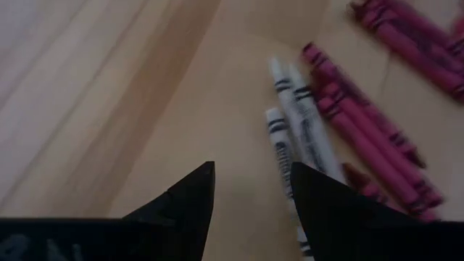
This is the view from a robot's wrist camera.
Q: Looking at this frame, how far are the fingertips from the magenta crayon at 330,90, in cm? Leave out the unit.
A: 6.5
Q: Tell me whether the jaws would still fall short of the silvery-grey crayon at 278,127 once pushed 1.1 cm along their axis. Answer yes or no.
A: Yes.
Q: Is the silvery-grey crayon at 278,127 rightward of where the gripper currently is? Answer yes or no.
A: Yes.
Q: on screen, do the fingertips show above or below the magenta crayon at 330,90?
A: Below.
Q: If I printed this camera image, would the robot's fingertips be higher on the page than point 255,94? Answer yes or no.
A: No.
